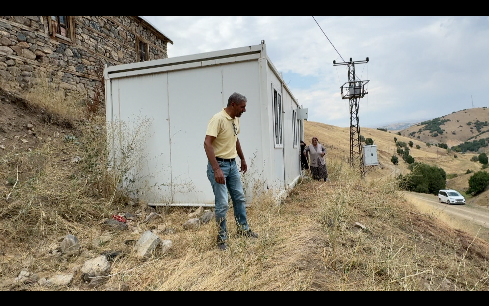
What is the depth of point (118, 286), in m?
2.55
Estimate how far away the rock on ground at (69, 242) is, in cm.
342.6
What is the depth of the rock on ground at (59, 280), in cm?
269.1
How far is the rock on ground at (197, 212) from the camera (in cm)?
515.2
